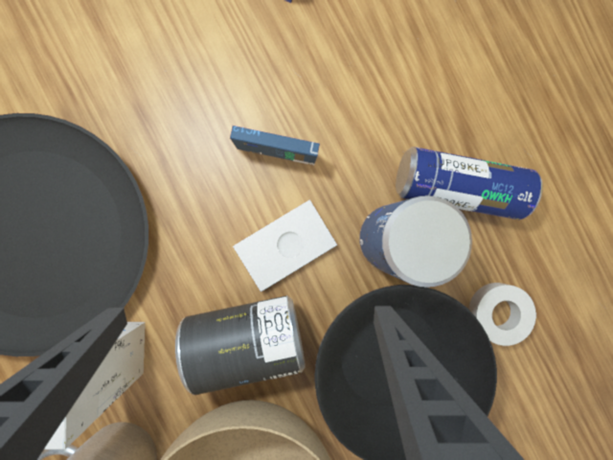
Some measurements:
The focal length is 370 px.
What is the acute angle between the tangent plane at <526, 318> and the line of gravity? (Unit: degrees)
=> 89°
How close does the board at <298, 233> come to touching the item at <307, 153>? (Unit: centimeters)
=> 3.9 cm
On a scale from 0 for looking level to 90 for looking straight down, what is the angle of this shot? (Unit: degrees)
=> 88°
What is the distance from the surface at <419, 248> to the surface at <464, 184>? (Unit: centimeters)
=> 10.4 cm
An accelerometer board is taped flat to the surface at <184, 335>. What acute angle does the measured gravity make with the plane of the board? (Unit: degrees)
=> 46°
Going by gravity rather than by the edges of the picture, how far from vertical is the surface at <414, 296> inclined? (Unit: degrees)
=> 33°
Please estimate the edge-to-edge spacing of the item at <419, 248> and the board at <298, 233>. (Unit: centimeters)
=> 2.5 cm
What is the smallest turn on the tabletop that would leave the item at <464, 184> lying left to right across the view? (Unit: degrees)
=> 10°
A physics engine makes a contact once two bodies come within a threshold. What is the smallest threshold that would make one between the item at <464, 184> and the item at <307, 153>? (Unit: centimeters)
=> 9.0 cm
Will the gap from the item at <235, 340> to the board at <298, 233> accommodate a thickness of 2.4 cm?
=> no
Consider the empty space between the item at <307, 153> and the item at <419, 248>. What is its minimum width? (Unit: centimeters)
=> 8.0 cm
